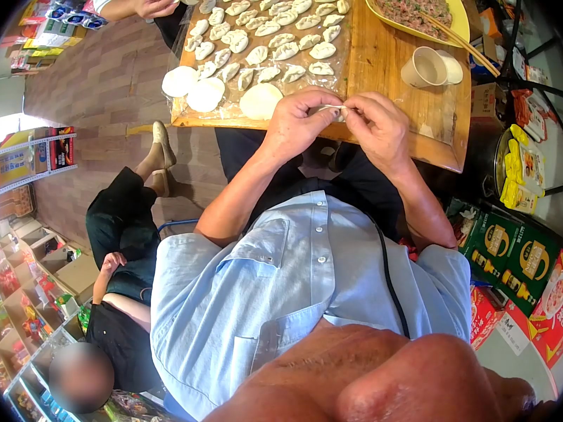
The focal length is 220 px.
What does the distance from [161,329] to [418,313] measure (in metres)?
0.295

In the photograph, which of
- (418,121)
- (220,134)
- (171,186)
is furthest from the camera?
(171,186)

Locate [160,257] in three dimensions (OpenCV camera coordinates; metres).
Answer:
(-0.200, 0.077, 0.312)

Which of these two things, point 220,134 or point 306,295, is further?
point 220,134

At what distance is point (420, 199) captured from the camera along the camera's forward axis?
29.6cm

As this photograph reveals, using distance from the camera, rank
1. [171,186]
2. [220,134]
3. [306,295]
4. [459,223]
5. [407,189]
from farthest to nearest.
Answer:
[171,186]
[459,223]
[220,134]
[407,189]
[306,295]

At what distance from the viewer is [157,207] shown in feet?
4.048

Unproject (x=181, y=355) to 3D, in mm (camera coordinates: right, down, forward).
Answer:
(-102, 147, 168)

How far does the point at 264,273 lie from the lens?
0.836 feet

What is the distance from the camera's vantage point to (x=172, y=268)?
0.914 ft

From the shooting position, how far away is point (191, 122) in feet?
1.347

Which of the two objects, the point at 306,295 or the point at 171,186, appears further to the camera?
the point at 171,186

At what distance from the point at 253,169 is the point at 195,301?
191 mm

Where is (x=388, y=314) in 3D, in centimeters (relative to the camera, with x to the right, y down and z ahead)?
(11.6, 11.1, 19.4)

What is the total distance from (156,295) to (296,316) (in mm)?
195

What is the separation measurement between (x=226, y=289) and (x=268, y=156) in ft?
0.581

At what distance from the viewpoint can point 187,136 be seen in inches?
42.91

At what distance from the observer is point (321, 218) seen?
0.364 m

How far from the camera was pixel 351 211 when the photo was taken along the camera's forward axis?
418 mm

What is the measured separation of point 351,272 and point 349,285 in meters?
0.023

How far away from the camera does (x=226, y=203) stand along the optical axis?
1.105 ft

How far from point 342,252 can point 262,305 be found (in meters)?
0.131

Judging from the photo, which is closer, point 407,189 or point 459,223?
point 407,189
